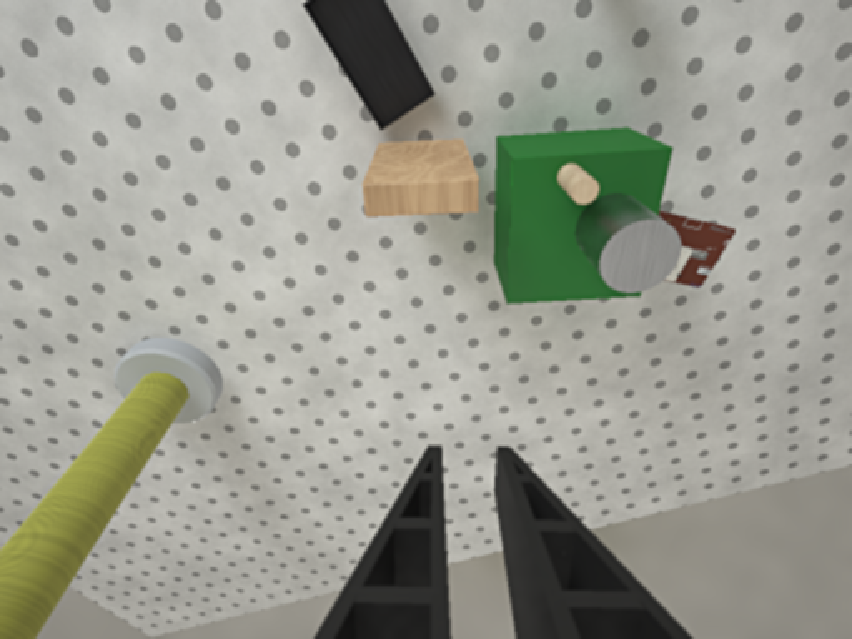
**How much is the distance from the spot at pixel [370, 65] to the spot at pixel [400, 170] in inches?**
about 3.7 in

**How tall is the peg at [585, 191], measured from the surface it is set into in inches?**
about 1.2 in

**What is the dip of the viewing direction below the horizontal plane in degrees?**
about 58 degrees

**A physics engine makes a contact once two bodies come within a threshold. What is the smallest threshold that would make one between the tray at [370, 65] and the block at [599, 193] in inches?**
about 2.0 in

